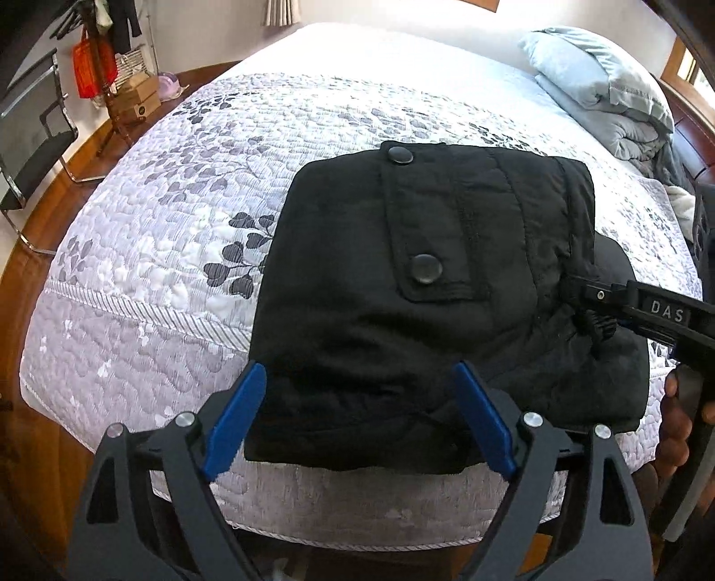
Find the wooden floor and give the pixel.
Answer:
(80, 195)

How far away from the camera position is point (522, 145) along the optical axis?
416 mm

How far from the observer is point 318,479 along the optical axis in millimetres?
152

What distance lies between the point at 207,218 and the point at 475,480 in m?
0.32

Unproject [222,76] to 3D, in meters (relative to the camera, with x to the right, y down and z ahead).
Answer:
(-0.353, -0.562, 0.475)

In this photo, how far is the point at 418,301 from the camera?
14.0cm

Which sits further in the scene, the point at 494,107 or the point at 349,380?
the point at 494,107

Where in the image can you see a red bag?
[90, 67]

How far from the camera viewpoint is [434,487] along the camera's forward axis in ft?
0.51

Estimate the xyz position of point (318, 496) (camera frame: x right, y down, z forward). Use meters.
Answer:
(-0.027, 0.135, 0.146)

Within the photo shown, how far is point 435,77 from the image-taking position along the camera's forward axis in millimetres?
563

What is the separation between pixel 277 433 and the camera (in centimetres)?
12.8

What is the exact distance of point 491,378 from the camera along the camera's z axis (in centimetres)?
14.1

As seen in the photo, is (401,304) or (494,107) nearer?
(401,304)

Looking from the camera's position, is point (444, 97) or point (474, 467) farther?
point (444, 97)

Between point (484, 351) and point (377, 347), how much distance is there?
0.06 m

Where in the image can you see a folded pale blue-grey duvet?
(599, 85)

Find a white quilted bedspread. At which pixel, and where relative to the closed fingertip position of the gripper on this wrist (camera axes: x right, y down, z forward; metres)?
(179,188), offset (-0.207, -0.157, 0.119)

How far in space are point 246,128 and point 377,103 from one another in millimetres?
235

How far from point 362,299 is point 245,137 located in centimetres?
31.7

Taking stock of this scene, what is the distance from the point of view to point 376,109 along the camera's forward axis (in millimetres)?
387
